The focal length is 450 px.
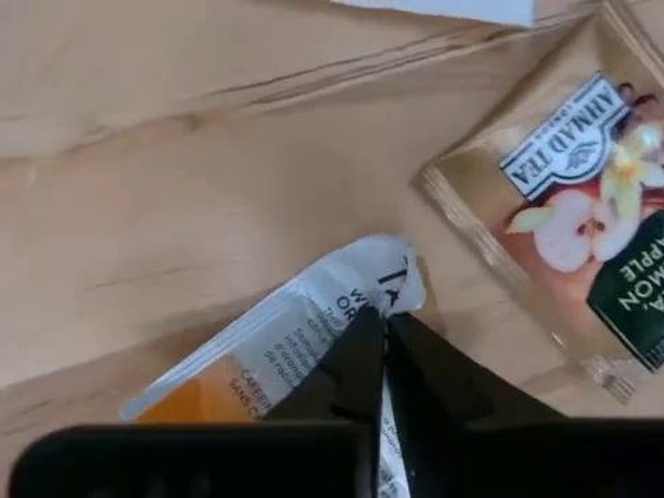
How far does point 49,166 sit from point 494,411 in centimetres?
9.5

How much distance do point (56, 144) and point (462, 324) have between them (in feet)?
0.308

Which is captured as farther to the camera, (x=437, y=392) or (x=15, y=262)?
(x=15, y=262)

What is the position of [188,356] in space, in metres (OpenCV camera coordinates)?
(-0.031, 0.023, 0.099)

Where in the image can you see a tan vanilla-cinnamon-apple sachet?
(605, 228)

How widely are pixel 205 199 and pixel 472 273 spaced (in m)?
0.059

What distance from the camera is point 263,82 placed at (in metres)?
0.092

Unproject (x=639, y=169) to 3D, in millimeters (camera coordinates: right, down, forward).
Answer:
(68, -17, 96)

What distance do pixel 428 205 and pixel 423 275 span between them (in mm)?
16

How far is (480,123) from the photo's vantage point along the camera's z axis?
9.5 cm

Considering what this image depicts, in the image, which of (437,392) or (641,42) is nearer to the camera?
(437,392)

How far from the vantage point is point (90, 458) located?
3.6cm

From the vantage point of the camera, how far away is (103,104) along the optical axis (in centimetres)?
9.3

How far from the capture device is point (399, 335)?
8.9cm

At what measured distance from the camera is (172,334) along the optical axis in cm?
9.8

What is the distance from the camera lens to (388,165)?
0.311 feet

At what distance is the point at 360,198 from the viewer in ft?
0.312

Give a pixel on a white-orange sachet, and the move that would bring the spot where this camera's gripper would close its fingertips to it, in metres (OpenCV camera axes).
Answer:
[259,358], offset (-0.031, 0.005, -0.008)
